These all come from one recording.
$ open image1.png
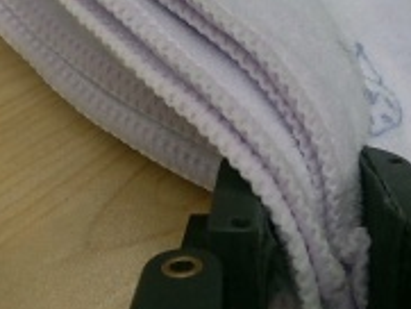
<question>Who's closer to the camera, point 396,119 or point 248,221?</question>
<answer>point 248,221</answer>
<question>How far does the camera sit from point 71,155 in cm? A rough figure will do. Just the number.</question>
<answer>13</answer>
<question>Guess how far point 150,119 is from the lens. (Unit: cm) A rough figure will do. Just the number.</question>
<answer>10</answer>
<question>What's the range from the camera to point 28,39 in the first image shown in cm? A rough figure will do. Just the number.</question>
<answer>10</answer>
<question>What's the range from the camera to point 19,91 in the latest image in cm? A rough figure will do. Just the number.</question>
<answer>14</answer>
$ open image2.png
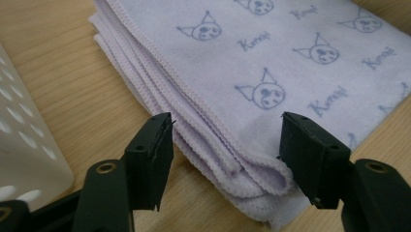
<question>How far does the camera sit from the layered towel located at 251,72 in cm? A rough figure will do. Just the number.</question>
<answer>12</answer>
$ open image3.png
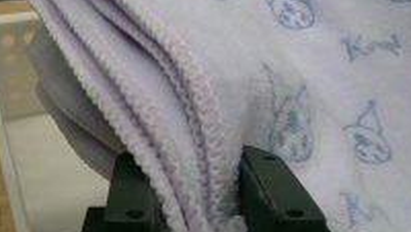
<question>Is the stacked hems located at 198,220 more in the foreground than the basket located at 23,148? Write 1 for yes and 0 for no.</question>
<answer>1</answer>
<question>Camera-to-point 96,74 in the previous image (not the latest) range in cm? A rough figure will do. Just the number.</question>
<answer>15</answer>
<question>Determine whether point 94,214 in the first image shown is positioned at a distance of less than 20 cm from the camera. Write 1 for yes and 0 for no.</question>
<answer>1</answer>
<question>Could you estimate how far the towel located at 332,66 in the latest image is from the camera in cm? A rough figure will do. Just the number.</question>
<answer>18</answer>
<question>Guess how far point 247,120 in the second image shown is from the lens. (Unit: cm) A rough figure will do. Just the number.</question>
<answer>10</answer>
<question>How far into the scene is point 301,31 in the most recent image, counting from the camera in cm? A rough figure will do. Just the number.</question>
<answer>18</answer>
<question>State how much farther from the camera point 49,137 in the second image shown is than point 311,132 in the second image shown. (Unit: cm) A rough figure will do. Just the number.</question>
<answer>4</answer>
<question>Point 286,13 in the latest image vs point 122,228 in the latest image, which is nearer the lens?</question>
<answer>point 122,228 in the latest image</answer>
